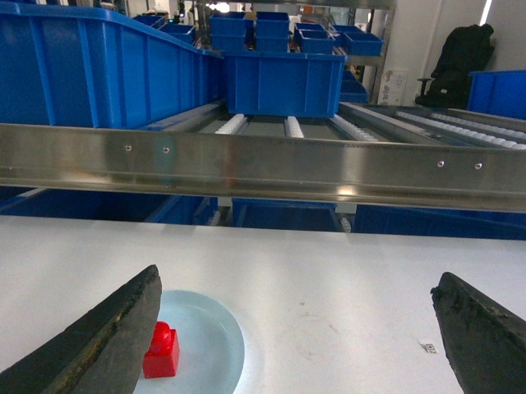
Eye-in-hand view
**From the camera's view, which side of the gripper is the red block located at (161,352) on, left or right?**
left

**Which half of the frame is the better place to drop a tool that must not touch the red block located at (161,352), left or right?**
right

